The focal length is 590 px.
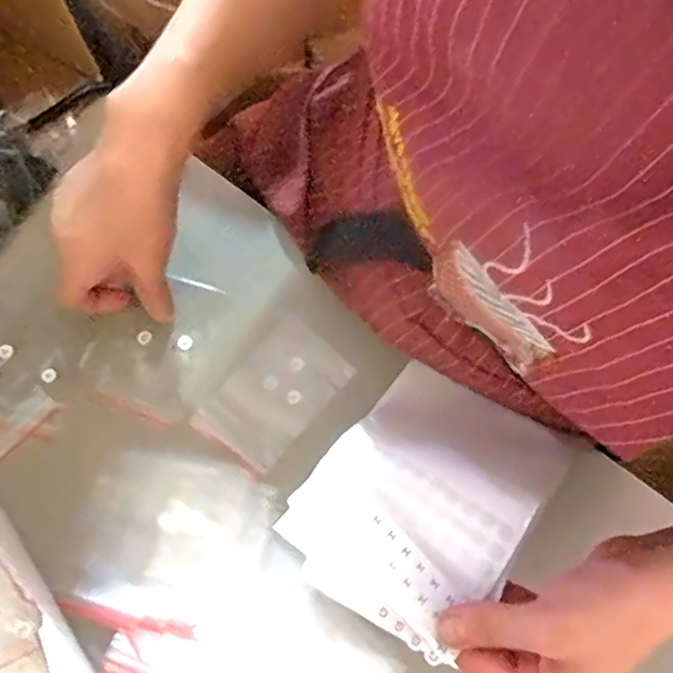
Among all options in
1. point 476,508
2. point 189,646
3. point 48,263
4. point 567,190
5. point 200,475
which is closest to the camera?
point 567,190

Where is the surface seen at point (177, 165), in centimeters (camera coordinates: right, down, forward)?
(-9.8, -10.6, 38.2)

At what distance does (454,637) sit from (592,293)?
0.651ft

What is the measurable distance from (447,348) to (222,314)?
0.608 ft

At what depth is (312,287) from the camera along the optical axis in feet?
1.52

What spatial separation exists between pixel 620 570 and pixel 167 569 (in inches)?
11.20

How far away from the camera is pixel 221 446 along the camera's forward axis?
0.43m

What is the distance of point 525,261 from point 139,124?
0.25m

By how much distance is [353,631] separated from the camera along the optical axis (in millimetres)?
391

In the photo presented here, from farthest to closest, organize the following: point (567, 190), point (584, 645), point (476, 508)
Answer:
point (476, 508)
point (584, 645)
point (567, 190)

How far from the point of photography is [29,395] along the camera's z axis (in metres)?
0.45

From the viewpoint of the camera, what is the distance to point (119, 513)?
1.366 feet

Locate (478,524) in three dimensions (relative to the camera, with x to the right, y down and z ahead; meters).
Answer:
(0.084, 0.110, 0.338)

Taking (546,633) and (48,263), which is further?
(48,263)

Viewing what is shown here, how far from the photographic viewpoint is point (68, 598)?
0.40m

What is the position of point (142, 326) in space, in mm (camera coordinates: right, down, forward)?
(-144, -7, 457)

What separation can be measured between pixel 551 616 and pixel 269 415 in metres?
0.23

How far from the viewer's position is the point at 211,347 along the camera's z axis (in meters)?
0.45

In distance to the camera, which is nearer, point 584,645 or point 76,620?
point 584,645

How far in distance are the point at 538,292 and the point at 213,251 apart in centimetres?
28.6

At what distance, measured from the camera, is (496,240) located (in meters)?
0.25

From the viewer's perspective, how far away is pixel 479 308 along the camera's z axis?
275 millimetres
